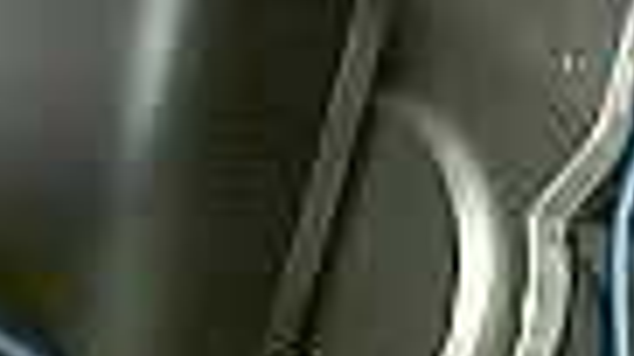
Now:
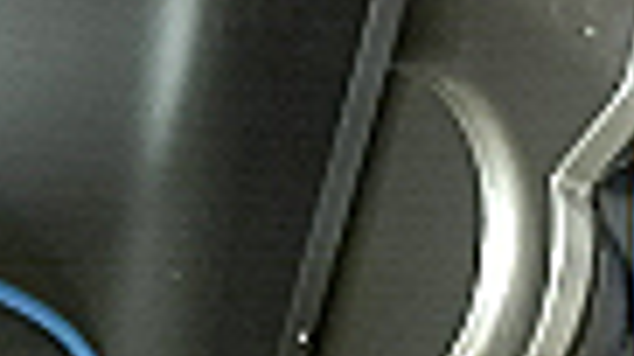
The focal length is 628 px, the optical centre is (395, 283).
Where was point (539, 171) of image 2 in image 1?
[513, 210]
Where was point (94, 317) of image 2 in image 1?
[67, 344]
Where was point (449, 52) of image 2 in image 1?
[427, 83]
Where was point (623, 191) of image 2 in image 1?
[601, 223]
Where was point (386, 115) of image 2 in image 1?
[365, 143]
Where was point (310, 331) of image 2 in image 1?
out of view
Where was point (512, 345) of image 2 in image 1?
out of view
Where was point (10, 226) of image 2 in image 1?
out of view
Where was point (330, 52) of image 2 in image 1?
[309, 80]
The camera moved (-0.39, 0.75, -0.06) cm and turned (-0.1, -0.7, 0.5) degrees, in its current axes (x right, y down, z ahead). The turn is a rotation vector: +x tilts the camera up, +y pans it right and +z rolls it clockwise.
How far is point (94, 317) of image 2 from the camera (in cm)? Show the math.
In image 1: (67, 344)
Lens distortion: small
Without the rotation = (67, 344) rotated by (0.1, 0.7, -0.5) degrees = (77, 345)
Disparity in y = 345 - 317 = 28 px
Pixels from centre = 345 - 283 = 62 px
Depth = (focal length × move down - pixels from centre × move ahead) / disparity = (628 × 0.75 - 62 × (-0.06)) / 28 = (471 - (-3.72)) / 28 = 474.72 / 28 = 17.0 cm
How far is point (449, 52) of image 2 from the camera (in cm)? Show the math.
In image 1: (427, 83)
Lens distortion: small
Without the rotation = (427, 83) rotated by (0.1, 0.7, -0.5) degrees = (433, 81)
Disparity in y = 81 - 52 = 29 px
Pixels from centre = 81 - 283 = -202 px
Depth = (focal length × move down - pixels from centre × move ahead) / disparity = (628 × 0.75 - (-202) × (-0.06)) / 29 = (471 - 12.12) / 29 = 458.88 / 29 = 15.8 cm
